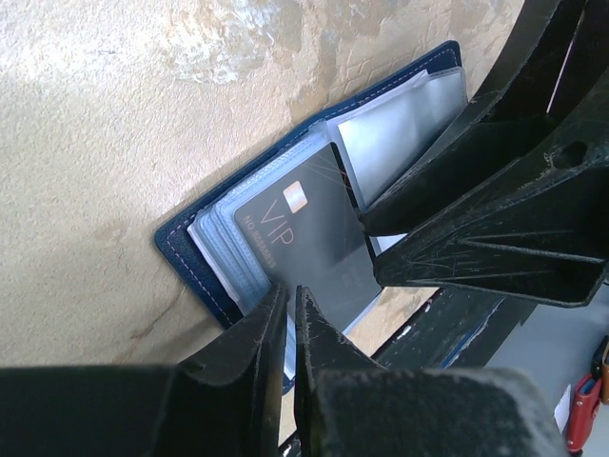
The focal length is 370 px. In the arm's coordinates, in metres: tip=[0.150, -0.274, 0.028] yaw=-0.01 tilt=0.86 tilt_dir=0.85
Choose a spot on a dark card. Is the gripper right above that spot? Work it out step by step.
Dark card: pixel (301, 228)
Going straight down, the gripper lands at: (267, 280)
Error right in the image: about 0.011 m
Error up in the image: about 0.024 m
Image right, in the arm's axes = (cos(yaw), sin(yaw)) = (cos(-0.01), sin(-0.01)) = (1.000, -0.010)
Image up, in the arm's axes = (-sin(yaw), cos(yaw)) = (0.010, 1.000)
Move = error right * image right + error up * image up = 0.011 * (1.000, -0.010) + 0.024 * (0.010, 1.000) = (0.011, 0.024) m
Target = tip + move = (0.150, -0.274) + (0.011, 0.024) = (0.161, -0.250) m
Distance to move = sqrt(0.011^2 + 0.024^2) = 0.026 m
Lined up (within 0.02 m)? 0.026 >= 0.02, so no
